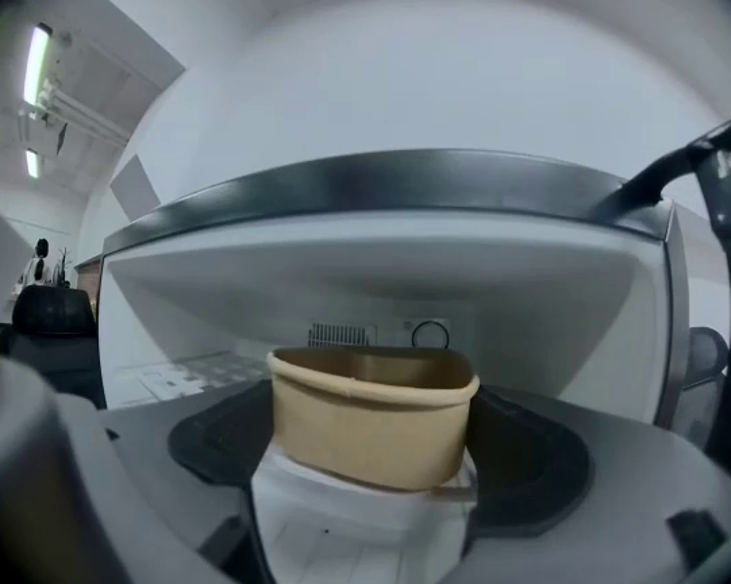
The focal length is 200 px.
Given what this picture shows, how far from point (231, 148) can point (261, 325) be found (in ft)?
1.791

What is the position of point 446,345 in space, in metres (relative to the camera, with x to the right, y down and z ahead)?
(0.098, 0.065, 0.234)

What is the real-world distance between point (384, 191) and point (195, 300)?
0.287 m

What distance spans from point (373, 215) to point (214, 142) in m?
0.810

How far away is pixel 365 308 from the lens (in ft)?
0.859

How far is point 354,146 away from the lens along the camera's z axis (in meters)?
0.362

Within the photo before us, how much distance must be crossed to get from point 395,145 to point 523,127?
0.914 ft

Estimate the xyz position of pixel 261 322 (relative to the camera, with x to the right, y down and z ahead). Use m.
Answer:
(-0.162, 0.047, 0.297)

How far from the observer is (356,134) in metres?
0.365

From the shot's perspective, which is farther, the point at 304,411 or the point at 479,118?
the point at 479,118

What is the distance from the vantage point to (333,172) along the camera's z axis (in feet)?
0.196

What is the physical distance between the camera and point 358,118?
14.45 inches

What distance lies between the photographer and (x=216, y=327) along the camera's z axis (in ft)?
0.865

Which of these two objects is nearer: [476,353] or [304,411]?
[304,411]

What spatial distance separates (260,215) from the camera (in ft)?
0.221

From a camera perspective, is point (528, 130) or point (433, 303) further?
point (528, 130)

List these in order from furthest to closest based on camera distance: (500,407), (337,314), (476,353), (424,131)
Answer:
1. (424,131)
2. (337,314)
3. (476,353)
4. (500,407)

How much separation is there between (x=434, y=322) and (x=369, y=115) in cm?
44.5

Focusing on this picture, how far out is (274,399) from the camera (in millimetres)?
76

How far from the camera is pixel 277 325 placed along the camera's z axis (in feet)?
0.955

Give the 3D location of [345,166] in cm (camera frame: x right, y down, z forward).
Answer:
(-0.7, -4.0, 5.9)

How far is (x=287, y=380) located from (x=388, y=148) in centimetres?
42.1

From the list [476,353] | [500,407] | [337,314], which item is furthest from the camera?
[337,314]
